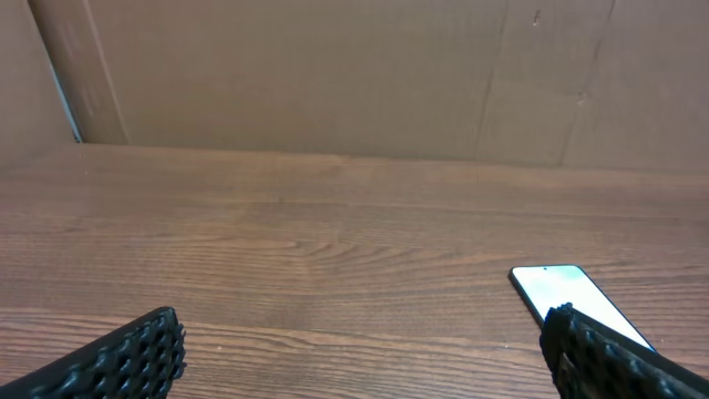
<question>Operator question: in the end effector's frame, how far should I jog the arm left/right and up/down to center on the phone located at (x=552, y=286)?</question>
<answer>18.6 centimeters to the right; 15.0 centimeters down</answer>
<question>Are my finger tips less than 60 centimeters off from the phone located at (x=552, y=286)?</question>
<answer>yes</answer>
